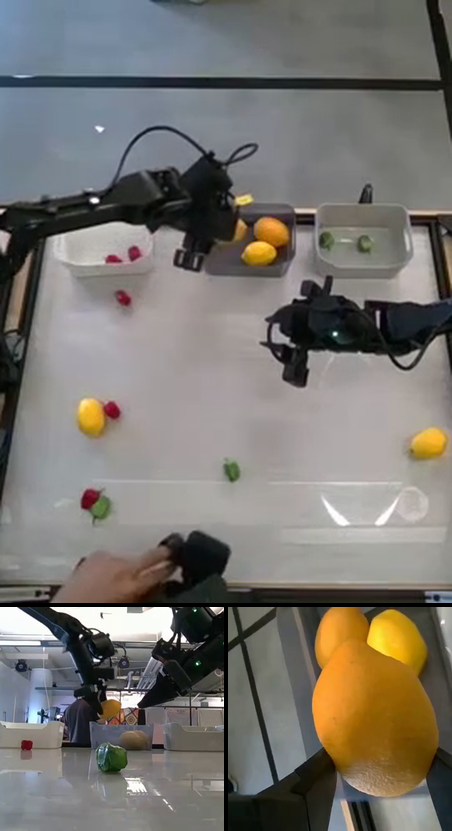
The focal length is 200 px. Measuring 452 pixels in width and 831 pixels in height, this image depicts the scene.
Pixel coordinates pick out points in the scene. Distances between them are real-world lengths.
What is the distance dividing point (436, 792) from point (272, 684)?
160.9cm

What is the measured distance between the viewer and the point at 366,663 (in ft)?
0.26

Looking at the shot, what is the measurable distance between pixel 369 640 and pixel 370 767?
0.13 meters

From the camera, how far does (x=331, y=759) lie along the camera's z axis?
0.09 m

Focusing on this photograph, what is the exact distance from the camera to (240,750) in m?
1.94

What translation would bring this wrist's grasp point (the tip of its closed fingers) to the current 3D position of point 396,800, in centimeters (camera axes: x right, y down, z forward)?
(4.3, 7.4, 11.7)

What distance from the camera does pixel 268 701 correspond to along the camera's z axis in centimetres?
162.4

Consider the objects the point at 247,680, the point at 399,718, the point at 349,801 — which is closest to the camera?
the point at 399,718

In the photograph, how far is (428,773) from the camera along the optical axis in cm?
9.0

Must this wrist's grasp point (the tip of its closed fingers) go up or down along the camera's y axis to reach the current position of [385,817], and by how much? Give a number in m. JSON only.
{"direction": "down", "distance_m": 0.098}

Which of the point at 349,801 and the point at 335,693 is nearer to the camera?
the point at 335,693

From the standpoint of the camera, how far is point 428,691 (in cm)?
19.4

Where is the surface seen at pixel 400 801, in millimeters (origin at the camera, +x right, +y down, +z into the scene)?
(68, 94, 222)

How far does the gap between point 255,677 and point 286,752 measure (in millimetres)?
647

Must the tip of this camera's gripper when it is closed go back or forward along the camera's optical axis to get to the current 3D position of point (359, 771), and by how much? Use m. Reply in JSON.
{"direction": "back", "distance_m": 0.023}

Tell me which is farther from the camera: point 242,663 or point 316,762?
point 242,663

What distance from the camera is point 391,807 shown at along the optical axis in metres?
0.23

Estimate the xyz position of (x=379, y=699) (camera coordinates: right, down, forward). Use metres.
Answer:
(0.015, -0.007, 0.076)

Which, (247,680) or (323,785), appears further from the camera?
(247,680)

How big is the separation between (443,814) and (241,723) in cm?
202.3

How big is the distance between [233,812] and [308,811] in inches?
1.31

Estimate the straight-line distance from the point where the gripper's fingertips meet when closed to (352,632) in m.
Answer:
0.12

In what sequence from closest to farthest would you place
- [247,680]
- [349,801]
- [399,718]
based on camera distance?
[399,718], [349,801], [247,680]

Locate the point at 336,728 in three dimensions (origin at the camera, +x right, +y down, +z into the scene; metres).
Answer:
(-0.001, 0.004, 0.080)

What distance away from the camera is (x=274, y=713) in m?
1.60

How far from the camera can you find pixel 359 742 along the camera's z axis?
7.9 centimetres
